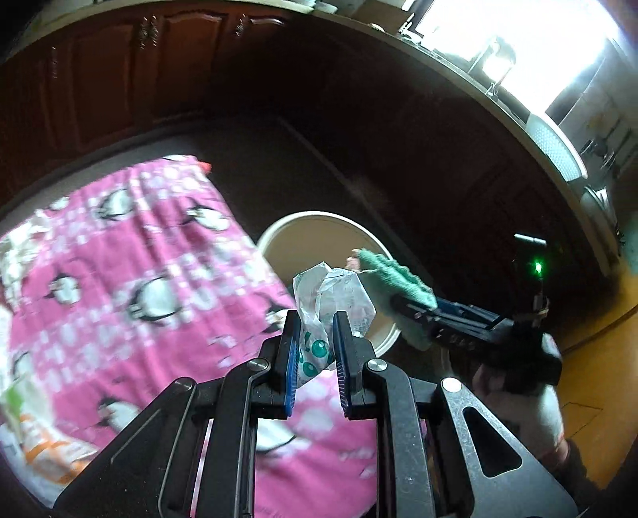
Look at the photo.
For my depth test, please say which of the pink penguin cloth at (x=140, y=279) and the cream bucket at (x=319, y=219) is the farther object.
It would be the cream bucket.

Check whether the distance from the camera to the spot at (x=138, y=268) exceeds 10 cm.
yes

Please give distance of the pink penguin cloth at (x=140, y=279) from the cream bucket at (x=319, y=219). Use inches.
About 12.3 in.

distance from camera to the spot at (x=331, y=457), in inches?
Looks like 5.6 in.

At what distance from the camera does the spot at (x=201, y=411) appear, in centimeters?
Depth: 6.1 cm.

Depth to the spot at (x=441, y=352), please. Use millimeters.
Estimated at 656 mm.

